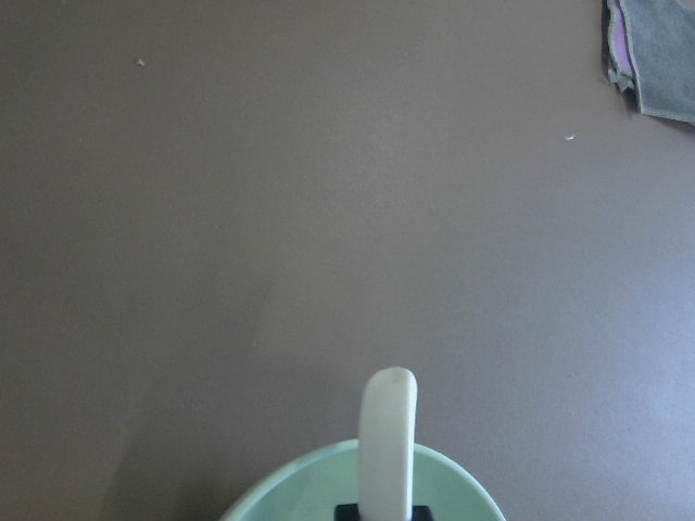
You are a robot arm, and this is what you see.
[INFO] measured distance the spot at pixel (72, 316) to the spot at pixel (424, 106) (cm): 21.6
[INFO] the spot at pixel (119, 319) to the spot at pixel (365, 257) straight line (cm): 11.6
[INFO] real distance the spot at pixel (110, 167) to the spot at pixel (108, 485) (cm): 12.6
[INFO] closer one (the spot at pixel (72, 316), the spot at pixel (365, 257)): spot at pixel (72, 316)
[INFO] sensor-to-spot at pixel (108, 485) distance (cm): 18.4
[INFO] depth of the spot at pixel (110, 167) (cm): 21.4
